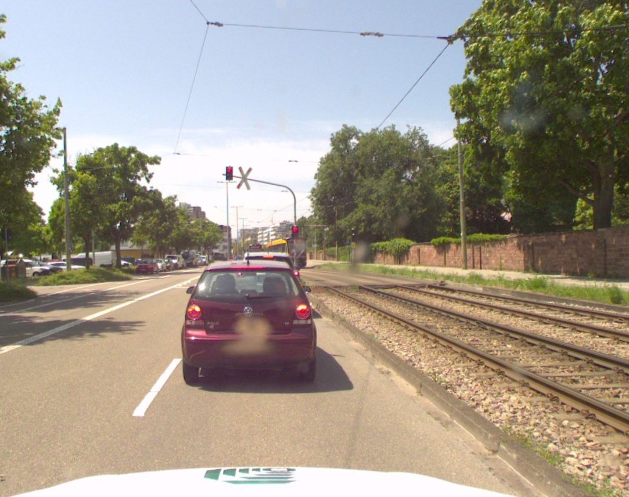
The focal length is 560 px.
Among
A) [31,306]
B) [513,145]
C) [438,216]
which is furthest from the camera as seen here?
[438,216]

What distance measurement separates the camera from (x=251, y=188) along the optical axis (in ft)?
102

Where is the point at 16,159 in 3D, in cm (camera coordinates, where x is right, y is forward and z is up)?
(-1201, 2116, 352)

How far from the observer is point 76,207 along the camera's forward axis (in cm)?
3888

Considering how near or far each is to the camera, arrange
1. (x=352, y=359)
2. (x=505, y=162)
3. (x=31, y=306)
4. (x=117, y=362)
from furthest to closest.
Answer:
(x=505, y=162), (x=31, y=306), (x=352, y=359), (x=117, y=362)

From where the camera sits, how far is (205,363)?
6.36m

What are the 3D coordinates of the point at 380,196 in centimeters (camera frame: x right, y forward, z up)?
(732, 6907, 610)

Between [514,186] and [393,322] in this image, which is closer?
[393,322]

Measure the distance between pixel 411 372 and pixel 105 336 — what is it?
240 inches

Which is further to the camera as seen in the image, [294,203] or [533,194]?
[294,203]

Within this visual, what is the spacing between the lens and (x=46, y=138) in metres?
23.4

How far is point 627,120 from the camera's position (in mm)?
28130

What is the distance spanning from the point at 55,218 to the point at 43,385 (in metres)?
46.3

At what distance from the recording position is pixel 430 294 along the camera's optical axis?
2091 centimetres

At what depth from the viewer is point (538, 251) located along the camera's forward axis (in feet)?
101

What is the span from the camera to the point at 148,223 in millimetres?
62774

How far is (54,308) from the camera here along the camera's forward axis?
17.2 m

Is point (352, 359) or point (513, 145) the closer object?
point (352, 359)

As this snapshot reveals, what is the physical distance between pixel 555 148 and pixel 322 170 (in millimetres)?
52358

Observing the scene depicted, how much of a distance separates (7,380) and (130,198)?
156ft

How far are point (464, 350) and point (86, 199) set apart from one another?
38454 millimetres

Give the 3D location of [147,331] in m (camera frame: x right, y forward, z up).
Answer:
(-3.48, 11.15, -1.68)

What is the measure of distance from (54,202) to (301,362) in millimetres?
47314
